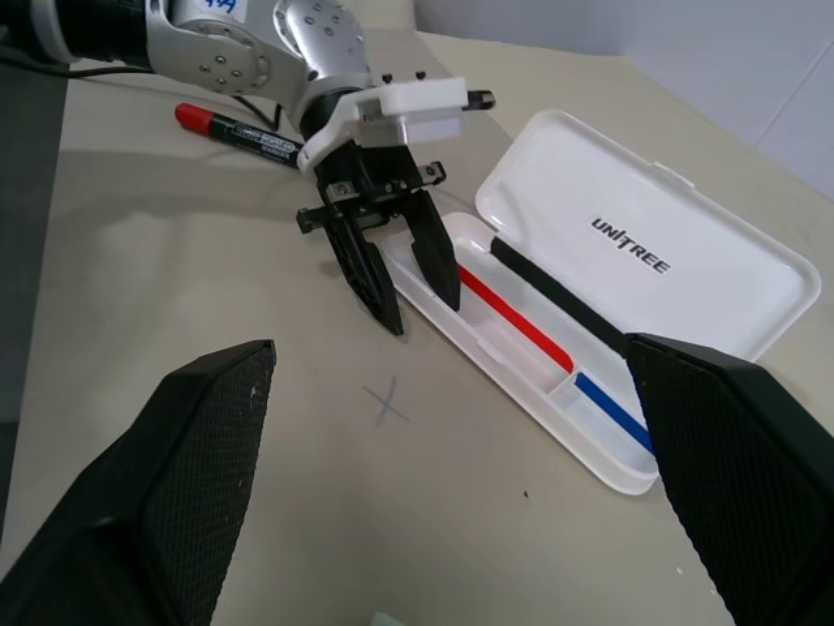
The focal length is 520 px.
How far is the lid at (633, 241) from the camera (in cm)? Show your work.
Real size ≈ 18.5 cm
Opposite edges: (505, 155), (776, 337)
Apparent size = √((776 - 505)² + (337 - 155)²) = 326 px
Depth = focal length × real size / apparent size = 520 × 18.5 / 326 = 29.5 cm
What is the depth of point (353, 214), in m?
0.288
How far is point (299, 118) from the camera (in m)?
0.305
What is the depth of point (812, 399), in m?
0.318
